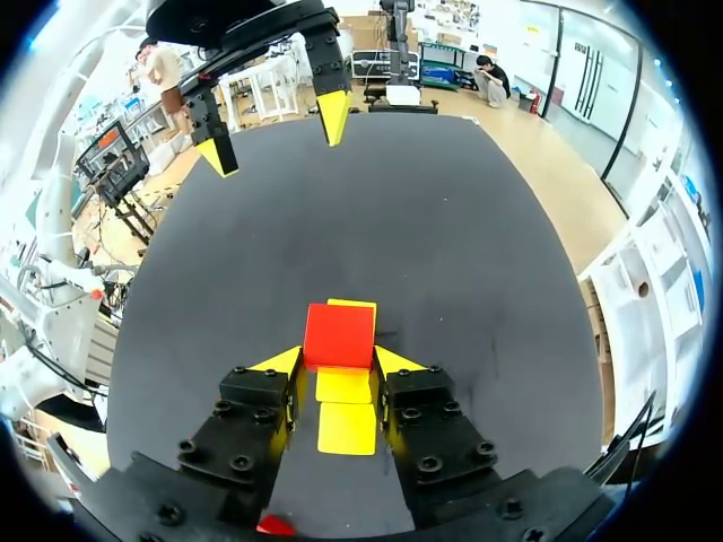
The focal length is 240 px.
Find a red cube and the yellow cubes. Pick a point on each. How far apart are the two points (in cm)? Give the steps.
Red cube: pixel (340, 332), depth ≈ 10.5 cm
Yellow cubes: pixel (347, 427), depth ≈ 10.4 cm
Offset in the image plane ≈ 5.5 cm
Depth offset = 10.5 − 10.4 = 0.1 cm
Distance = √(offset in the image plane² + depth offset²) = √(5.5² + 0.1²) = 5.5 cm
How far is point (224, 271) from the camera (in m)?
0.27
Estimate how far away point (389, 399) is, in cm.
6.7
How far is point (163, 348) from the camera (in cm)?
21.9
